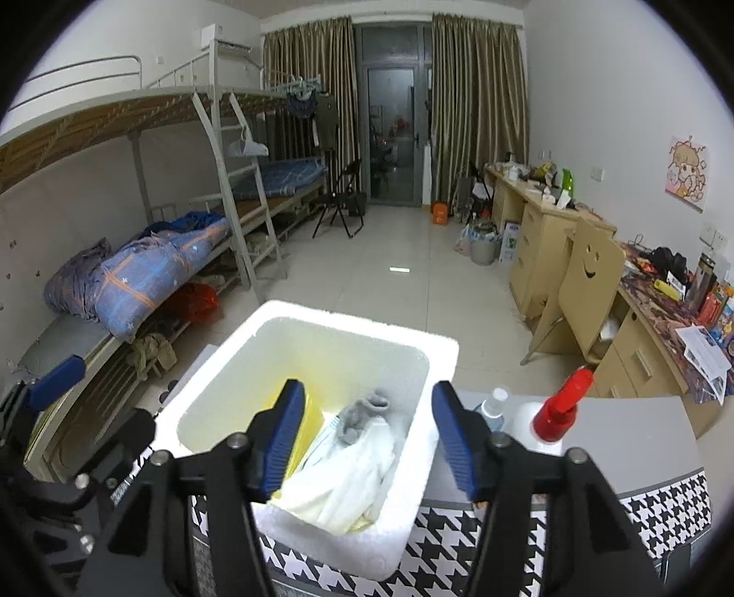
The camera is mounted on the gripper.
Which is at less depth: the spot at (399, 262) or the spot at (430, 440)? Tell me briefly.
The spot at (430, 440) sits closer.
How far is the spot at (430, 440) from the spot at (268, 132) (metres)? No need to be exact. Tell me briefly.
I get 4.1 m.
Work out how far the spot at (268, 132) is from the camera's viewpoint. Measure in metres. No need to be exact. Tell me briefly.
Maybe 3.1 m.
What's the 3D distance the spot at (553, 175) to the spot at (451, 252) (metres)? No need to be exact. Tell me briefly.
About 1.3 m, straight-line.
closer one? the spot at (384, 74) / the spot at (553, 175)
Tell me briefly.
The spot at (553, 175) is closest.
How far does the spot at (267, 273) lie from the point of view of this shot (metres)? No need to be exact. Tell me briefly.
Maybe 2.2 m.
